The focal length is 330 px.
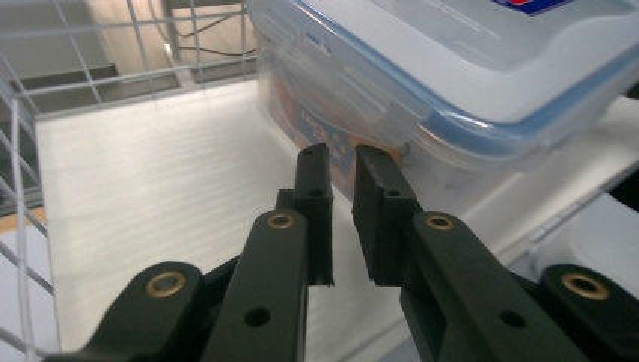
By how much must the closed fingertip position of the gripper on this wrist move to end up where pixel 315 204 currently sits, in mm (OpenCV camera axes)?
(-6, 11, -17)

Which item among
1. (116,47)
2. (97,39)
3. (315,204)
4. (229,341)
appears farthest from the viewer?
(116,47)

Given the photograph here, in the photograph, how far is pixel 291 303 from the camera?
54 mm

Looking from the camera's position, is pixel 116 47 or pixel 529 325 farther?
pixel 116 47

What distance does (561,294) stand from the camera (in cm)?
5.8

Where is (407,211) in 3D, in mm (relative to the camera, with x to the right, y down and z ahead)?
(24, 8, 88)

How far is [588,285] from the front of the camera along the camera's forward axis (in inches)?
2.40

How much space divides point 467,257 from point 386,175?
0.129 ft

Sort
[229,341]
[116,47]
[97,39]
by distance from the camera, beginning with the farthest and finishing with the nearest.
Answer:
[116,47]
[97,39]
[229,341]

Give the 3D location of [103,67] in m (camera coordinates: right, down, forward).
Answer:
(-0.912, -0.480, 1.367)

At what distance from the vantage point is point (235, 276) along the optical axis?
60mm

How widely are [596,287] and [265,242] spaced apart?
0.209 feet

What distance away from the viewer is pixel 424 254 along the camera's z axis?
7.1 centimetres

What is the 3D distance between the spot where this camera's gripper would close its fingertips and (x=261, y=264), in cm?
5.1

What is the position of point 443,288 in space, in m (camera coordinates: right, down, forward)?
(0.023, 0.020, 0.062)

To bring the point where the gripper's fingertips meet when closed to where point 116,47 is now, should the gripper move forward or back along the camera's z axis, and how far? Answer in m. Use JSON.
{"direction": "forward", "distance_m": 1.424}

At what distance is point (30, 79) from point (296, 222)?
66.68 inches

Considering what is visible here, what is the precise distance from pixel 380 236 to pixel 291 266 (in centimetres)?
3.5

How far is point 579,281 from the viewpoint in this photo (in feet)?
0.20

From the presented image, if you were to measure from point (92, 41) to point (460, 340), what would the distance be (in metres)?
1.66

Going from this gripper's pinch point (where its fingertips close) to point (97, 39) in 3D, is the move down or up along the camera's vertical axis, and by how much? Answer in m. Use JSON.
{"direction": "up", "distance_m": 0.561}

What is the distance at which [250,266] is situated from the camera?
6.3 cm

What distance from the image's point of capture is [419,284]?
0.08m

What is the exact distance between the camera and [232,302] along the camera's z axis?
54 mm

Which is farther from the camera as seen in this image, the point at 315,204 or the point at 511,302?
the point at 315,204

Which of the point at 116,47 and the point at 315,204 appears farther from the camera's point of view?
the point at 116,47
